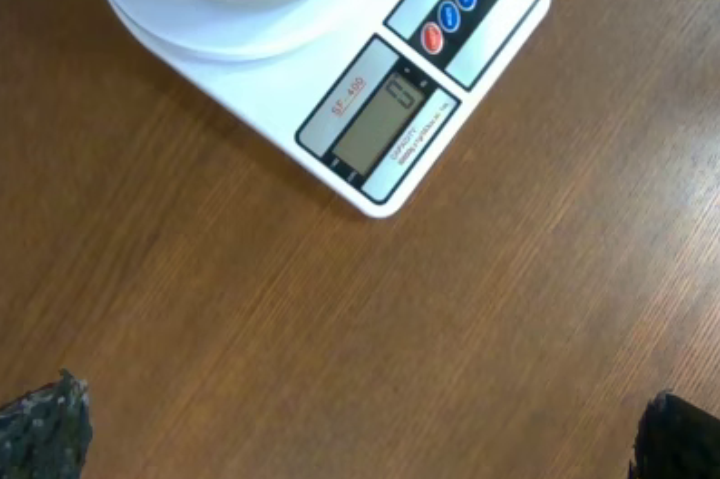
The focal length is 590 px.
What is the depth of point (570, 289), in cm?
30.3
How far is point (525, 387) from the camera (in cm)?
29.7
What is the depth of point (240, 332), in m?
0.298
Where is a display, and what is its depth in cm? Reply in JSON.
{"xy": [390, 109], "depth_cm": 29.3}
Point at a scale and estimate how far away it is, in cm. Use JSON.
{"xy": [354, 69], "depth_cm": 29.2}
